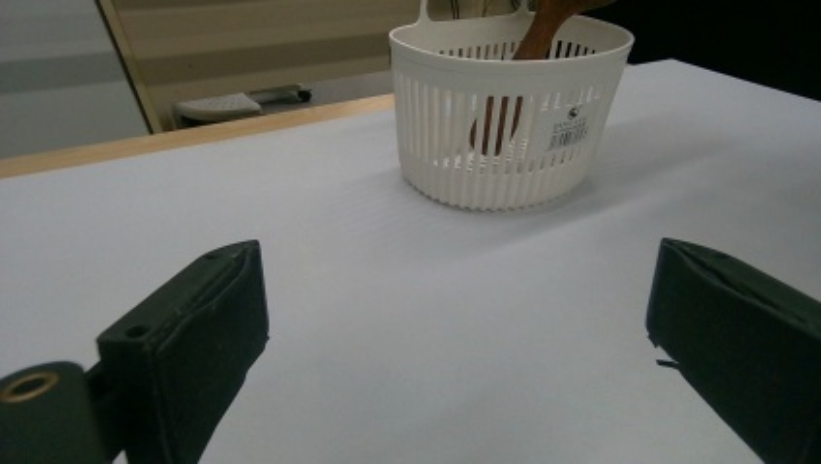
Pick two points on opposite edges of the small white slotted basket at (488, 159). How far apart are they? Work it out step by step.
Physical size ≈ 13.7 cm
Edge pixels: (396, 104), (609, 108)
Size in the image = sqrt((609 - 396)^2 + (108 - 104)^2) = 213 px
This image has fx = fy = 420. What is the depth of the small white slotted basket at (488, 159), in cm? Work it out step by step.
Distance = focal length * physical size / size in the image = 420 * 13.7 / 213 = 27.0 cm
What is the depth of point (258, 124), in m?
0.44
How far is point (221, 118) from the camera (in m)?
1.77
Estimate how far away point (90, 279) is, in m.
0.23
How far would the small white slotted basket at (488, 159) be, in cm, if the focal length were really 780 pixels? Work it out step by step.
Distance = focal length * physical size / size in the image = 780 * 13.7 / 213 = 50.2 cm
